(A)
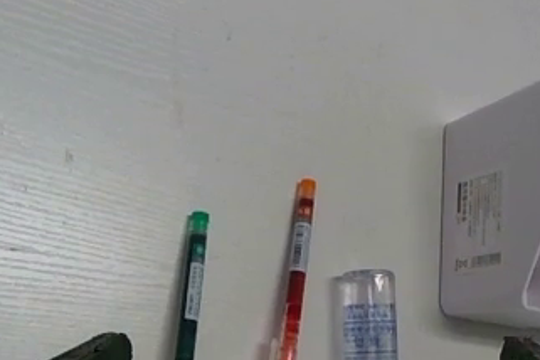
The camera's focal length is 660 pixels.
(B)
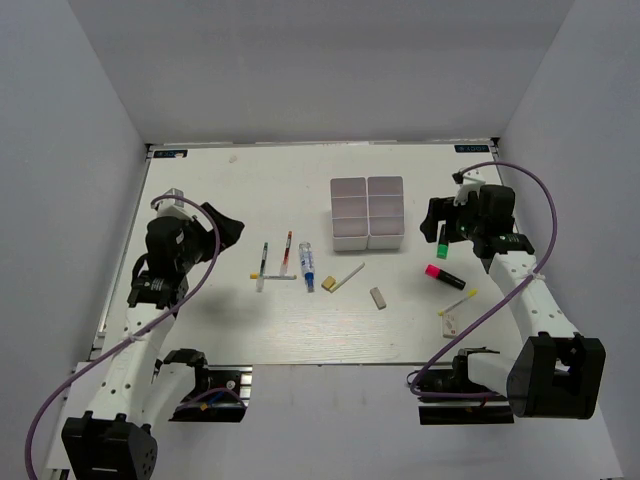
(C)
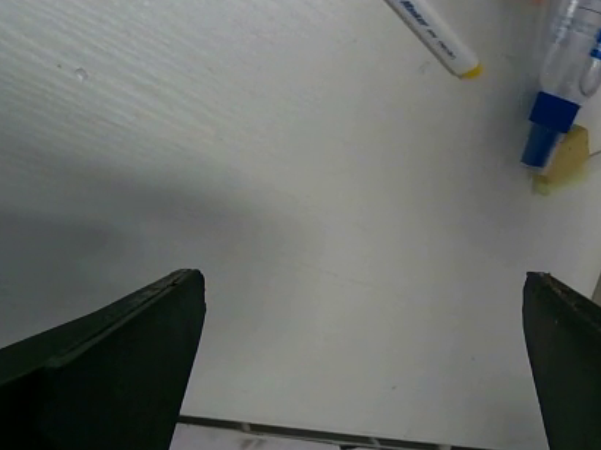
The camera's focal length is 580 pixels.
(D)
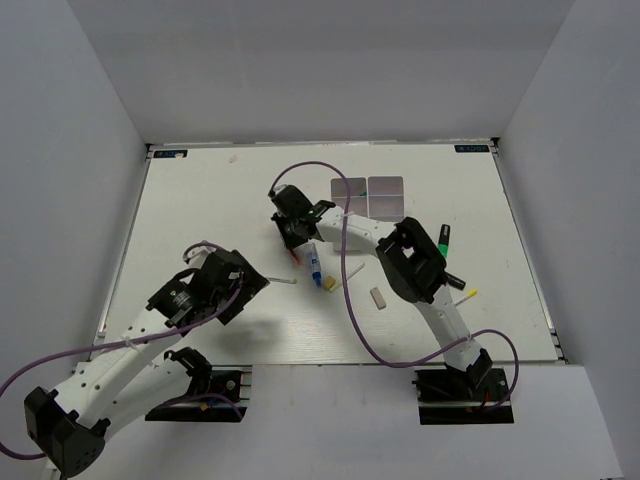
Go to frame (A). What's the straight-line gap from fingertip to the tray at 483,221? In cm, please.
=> Approximately 30.4 cm.
